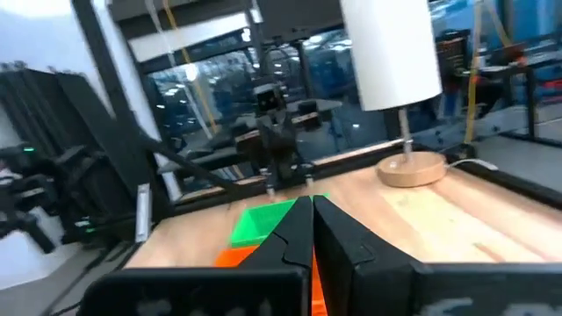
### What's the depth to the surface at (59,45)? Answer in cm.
277.1 cm.

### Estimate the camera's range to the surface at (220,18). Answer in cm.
329.7 cm.

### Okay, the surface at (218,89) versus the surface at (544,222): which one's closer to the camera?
The surface at (544,222).

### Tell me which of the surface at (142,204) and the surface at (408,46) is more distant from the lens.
The surface at (142,204).

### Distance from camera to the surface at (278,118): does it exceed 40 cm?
Yes.

